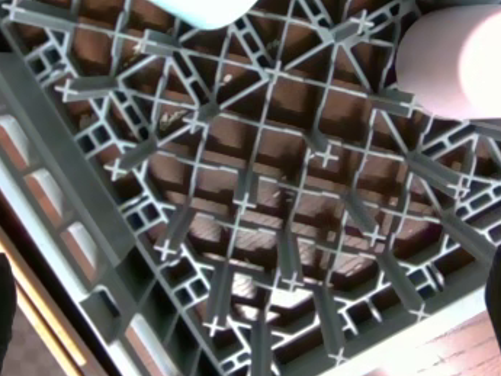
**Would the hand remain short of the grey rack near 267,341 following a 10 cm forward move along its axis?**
Yep.

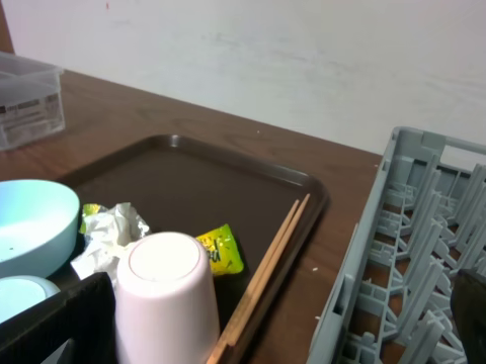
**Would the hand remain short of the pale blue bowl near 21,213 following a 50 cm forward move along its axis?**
Nope.

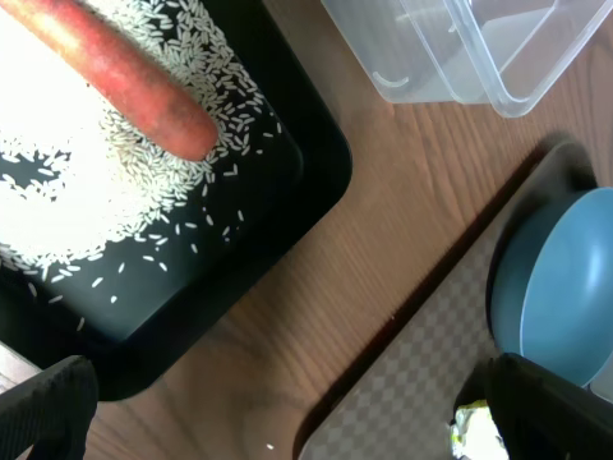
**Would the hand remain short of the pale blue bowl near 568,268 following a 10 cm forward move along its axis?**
Yep.

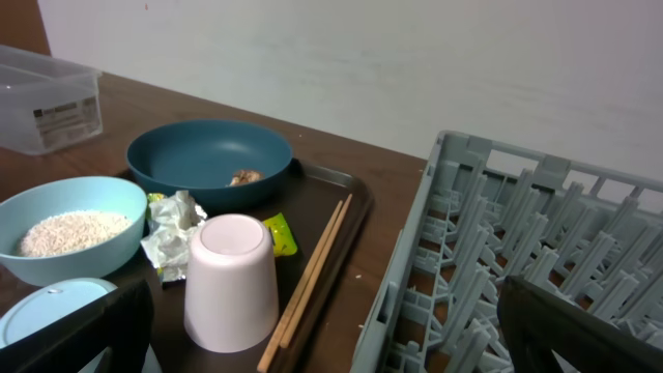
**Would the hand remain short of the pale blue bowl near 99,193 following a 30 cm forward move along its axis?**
Nope.

